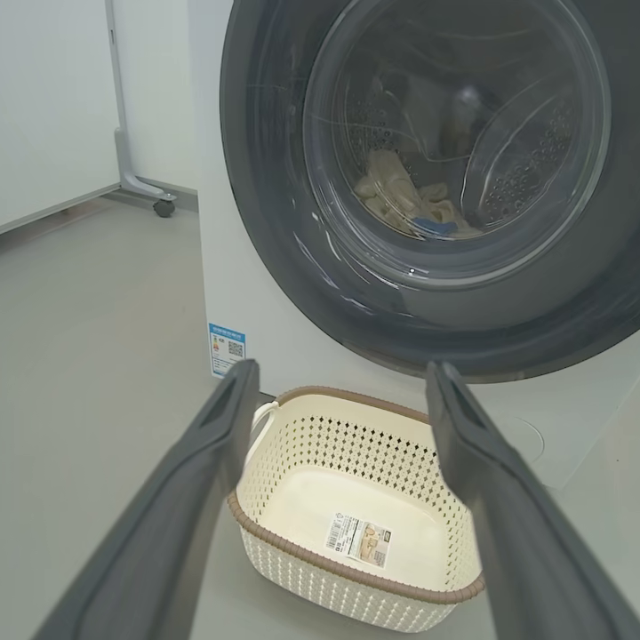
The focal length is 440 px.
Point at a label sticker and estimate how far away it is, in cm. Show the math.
Location: (356, 536)
Endpoints: (329, 530), (387, 548)
Size in pixels = sqrt((387 - 329)**2 + (548 - 530)**2) = 61 px
Real size ~ 7.9 cm
Distance = focal length * real size / size in pixels = 440 * 7.9 / 61 = 57.0 cm
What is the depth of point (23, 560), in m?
0.510
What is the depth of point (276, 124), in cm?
48.1
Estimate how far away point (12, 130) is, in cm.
104.8
